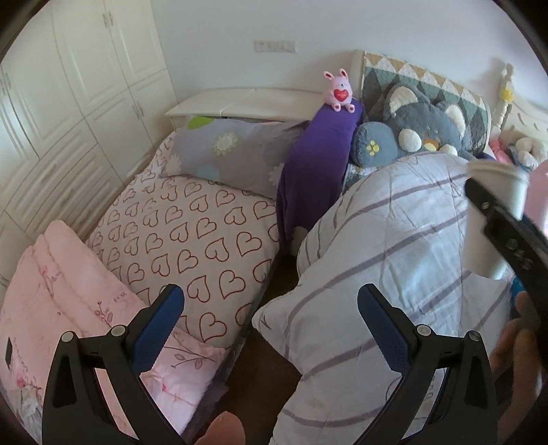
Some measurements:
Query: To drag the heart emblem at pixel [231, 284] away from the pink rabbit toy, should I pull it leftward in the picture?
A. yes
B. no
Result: A. yes
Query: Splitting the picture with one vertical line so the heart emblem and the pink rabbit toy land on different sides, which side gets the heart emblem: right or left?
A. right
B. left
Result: B. left
